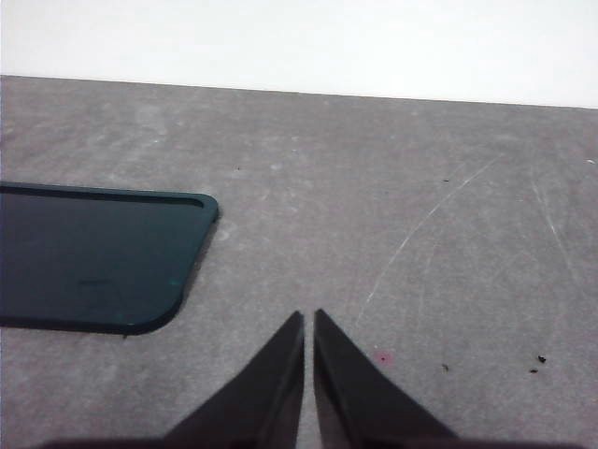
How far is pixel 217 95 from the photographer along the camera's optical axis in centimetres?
66.4

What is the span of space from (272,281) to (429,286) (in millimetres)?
116

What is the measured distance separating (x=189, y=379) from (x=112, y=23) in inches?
24.32

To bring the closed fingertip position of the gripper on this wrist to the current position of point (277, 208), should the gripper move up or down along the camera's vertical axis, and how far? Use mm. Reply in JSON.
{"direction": "up", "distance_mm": 44}

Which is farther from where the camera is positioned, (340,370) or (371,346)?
(371,346)

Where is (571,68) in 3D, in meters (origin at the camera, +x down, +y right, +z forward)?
(-0.242, 0.414, 0.660)

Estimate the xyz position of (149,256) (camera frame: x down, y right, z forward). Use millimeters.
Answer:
(25, -119, 322)

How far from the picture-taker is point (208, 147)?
0.501 m

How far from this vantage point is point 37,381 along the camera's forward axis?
0.233 m

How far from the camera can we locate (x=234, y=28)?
65.0 centimetres

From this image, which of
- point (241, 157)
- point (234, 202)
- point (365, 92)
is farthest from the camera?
point (365, 92)

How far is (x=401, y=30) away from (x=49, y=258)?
22.27 inches

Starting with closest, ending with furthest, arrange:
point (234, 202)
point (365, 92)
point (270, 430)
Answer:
1. point (270, 430)
2. point (234, 202)
3. point (365, 92)

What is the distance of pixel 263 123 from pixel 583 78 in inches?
20.18

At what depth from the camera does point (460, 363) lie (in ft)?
0.843

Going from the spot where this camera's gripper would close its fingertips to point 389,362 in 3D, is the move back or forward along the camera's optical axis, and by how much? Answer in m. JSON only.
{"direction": "forward", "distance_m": 0.131}

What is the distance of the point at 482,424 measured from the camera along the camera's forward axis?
0.224m

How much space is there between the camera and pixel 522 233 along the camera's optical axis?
379mm

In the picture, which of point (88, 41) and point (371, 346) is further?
point (88, 41)

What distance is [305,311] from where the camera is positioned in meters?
0.286

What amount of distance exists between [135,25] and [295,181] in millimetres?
419

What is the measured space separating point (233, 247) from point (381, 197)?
163mm

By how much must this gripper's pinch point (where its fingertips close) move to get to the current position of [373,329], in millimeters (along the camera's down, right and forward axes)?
(40, 43, 153)

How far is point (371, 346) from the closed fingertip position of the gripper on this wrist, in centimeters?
15.4

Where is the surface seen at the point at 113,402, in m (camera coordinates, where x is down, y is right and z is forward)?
(0.095, -0.103, 0.225)

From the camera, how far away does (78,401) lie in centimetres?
22.4

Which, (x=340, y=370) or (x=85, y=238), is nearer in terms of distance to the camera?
(x=340, y=370)
